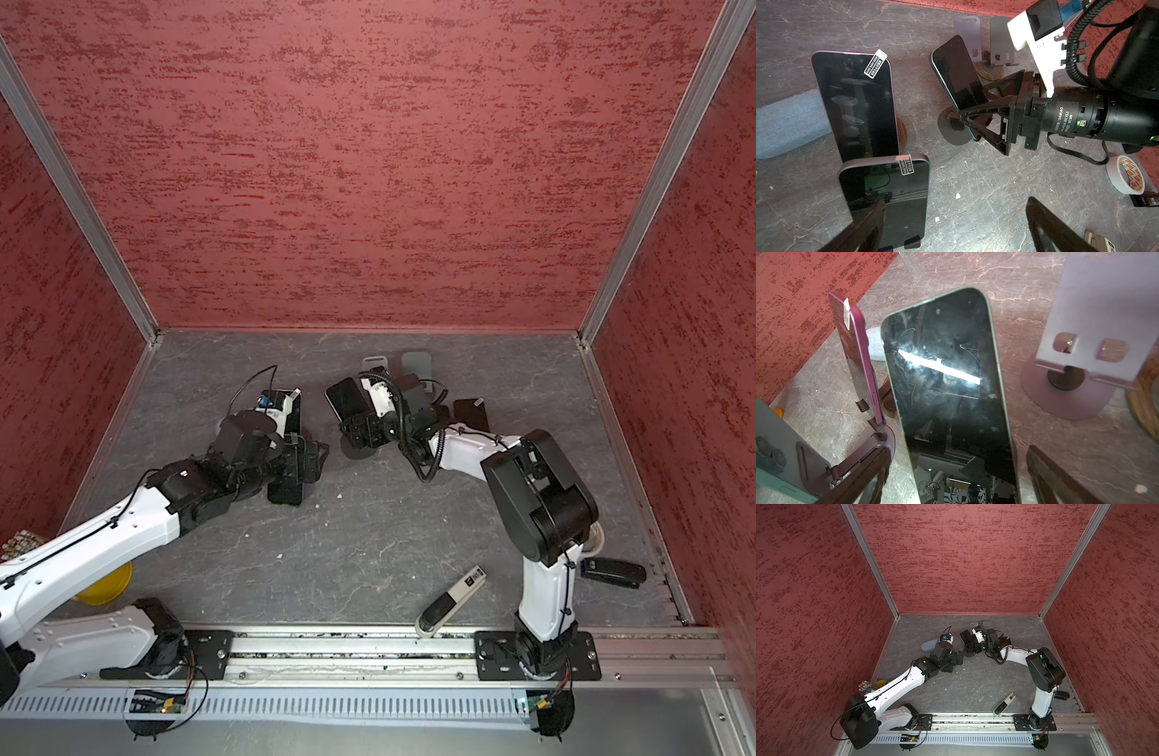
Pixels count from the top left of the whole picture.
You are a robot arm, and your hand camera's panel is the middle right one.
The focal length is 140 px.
### Can you confirm the empty stand at (1096, 307) lies to the right of the end effector? Answer yes or no.
yes

### Is the gripper pointing at the dark phone at (947, 382) tightly enough, meaning within 2 cm? Answer yes or no.
no

### Which vertical way does the arm shift, in its camera's picture, to aim straight at the empty stand at (1096, 307)?
up

### Camera distance of the dark phone at (947, 382) in centimeters?
~8.3 cm

